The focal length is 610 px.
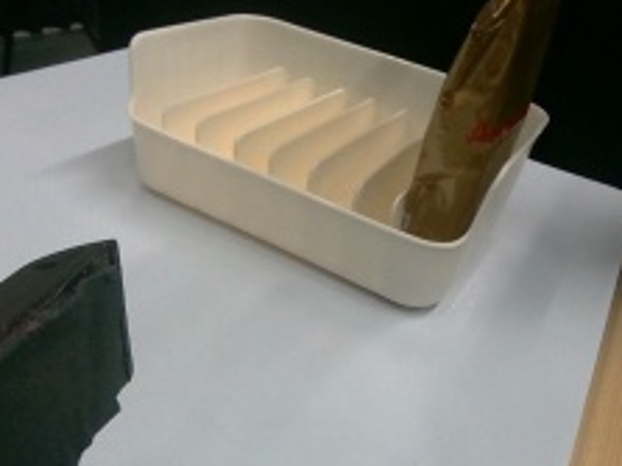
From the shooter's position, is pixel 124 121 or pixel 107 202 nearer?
pixel 107 202

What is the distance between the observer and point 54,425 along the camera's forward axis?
0.07 metres

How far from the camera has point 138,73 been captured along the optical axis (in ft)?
1.25

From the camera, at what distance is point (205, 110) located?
0.38 meters

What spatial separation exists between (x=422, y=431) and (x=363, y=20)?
94.4 centimetres

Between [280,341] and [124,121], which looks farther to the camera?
[124,121]

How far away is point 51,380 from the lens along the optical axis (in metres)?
0.07

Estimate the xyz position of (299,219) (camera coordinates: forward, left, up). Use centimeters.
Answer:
(33.2, 0.6, 0.7)

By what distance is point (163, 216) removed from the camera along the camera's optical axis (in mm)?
378

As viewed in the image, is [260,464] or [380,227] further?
[380,227]

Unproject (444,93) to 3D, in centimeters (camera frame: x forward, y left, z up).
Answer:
(29.2, -6.5, 6.8)

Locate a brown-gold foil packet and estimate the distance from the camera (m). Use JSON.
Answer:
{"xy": [483, 93], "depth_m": 0.279}

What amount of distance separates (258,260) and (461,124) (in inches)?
5.48

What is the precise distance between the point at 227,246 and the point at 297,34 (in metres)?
0.18

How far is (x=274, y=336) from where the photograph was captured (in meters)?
0.30

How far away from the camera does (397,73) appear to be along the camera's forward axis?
0.41 meters

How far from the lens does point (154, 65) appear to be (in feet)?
1.28

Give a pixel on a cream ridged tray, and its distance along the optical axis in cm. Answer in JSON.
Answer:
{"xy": [241, 68], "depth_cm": 45.5}

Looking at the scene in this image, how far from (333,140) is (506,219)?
0.15m
